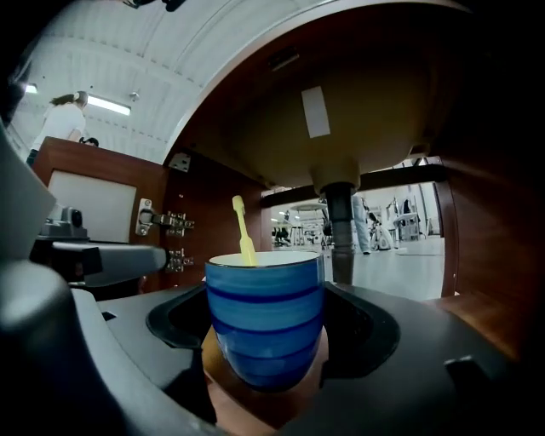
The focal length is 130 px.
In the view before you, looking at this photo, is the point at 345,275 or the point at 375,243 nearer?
the point at 345,275

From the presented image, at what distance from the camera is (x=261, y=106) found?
0.431ft

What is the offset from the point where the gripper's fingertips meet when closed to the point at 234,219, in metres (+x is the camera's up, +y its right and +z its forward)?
(0.055, -0.092, 0.245)

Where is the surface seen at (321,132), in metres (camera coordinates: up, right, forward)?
(0.102, 0.059, 0.127)

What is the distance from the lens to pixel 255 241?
410 mm

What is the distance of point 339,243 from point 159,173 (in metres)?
0.321

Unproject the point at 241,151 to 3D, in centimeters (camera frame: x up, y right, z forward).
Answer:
(11.9, -5.0, 20.4)

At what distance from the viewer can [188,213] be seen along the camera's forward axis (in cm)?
24.8

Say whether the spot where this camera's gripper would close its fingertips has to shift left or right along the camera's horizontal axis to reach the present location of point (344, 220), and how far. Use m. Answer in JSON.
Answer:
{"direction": "right", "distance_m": 0.110}

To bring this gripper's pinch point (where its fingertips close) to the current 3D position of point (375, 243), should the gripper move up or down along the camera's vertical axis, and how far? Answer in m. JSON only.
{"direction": "down", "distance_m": 0.330}

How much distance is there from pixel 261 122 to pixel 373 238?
2.362m

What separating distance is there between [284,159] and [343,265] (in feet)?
0.595

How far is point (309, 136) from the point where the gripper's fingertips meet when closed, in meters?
0.167

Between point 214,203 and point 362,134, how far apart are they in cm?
31.7

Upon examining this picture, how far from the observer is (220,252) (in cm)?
30.2

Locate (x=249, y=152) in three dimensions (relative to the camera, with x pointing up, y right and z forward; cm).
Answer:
(11.2, -3.5, 19.6)

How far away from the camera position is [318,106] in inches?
4.35

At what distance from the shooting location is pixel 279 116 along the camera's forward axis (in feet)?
0.443

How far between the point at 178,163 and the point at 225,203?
149 millimetres

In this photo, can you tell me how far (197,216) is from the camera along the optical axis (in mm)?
263

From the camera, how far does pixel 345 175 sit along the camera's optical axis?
0.156 m

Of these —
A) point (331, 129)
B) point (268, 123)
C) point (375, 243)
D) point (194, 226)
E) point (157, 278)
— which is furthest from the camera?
point (375, 243)

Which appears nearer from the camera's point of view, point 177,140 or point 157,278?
point 177,140

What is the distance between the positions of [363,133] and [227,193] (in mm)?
320

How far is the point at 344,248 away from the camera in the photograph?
0.532ft

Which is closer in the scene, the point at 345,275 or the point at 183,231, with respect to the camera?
the point at 345,275

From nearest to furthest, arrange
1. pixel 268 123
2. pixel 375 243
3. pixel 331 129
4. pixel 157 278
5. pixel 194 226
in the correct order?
pixel 331 129
pixel 268 123
pixel 157 278
pixel 194 226
pixel 375 243
